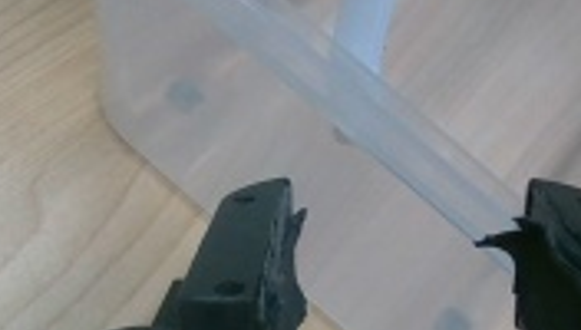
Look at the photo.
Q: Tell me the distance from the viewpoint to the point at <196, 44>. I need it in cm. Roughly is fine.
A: 18 cm
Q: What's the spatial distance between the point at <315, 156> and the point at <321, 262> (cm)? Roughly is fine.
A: 4 cm
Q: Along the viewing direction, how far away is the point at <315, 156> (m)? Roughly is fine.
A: 0.17 m
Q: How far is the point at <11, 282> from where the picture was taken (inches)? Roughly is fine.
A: 8 in
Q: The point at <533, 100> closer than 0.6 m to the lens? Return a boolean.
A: True
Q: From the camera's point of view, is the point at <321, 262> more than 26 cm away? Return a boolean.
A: False
